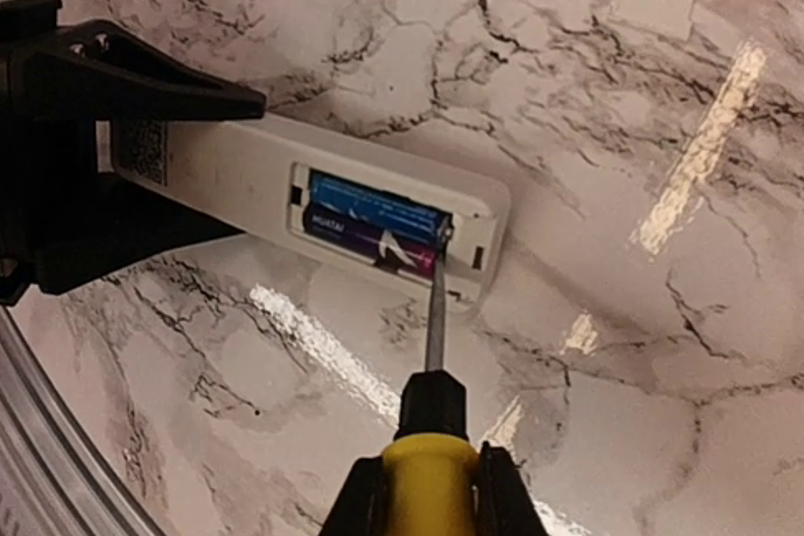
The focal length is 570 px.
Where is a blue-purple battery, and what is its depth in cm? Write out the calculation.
Location: (387, 250)
Edge pixels: (303, 214), (432, 268)
Apparent size = √((432 - 303)² + (268 - 214)²) = 140 px
Actual size ≈ 4.2 cm
Depth = focal length · actual size / apparent size = 570 · 4.2 / 140 = 17.1 cm
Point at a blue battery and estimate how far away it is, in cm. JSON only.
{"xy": [417, 222], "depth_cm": 15.3}
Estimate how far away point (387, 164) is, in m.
0.157
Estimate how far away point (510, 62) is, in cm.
17.8
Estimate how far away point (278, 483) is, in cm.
18.3
